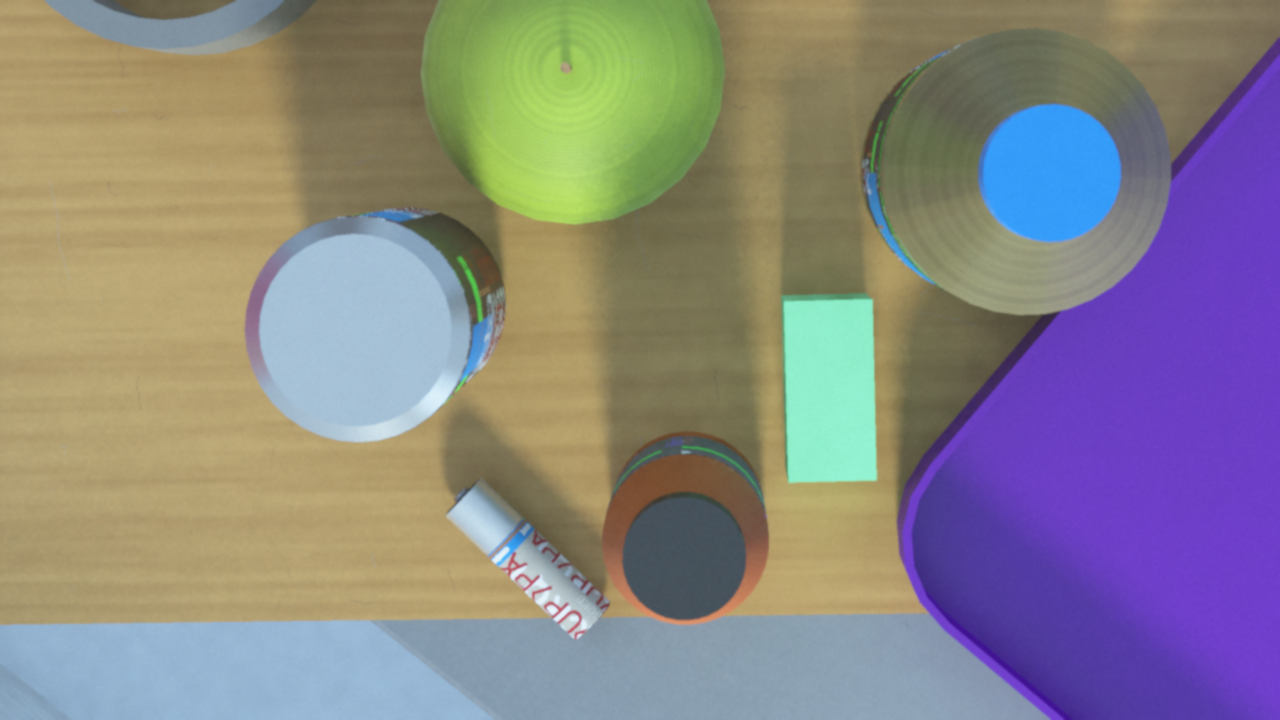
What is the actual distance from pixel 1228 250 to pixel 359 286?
0.259 meters

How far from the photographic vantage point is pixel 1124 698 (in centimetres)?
85.4

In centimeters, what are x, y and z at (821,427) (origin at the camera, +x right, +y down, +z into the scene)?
(4.8, 1.8, 81.9)

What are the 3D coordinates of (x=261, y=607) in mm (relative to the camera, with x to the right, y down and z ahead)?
(-105, 69, 862)

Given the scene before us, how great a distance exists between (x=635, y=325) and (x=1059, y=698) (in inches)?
6.14

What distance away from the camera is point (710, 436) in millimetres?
850

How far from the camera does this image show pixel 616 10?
0.779 meters

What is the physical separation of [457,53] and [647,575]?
0.144 metres

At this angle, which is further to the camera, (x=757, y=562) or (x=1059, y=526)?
(x=1059, y=526)

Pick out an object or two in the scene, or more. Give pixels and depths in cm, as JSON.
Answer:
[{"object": "block", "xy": [828, 387], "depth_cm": 81.8}, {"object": "battery", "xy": [527, 558], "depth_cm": 84.5}]

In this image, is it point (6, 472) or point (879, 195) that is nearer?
point (879, 195)

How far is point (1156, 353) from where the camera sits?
0.848 m

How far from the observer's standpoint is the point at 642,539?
2.450ft

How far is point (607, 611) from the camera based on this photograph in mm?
859

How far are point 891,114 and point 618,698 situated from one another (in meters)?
0.201

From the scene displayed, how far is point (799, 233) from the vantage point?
0.851 m

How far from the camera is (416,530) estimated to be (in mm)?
859

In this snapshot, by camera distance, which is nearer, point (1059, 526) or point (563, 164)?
point (563, 164)
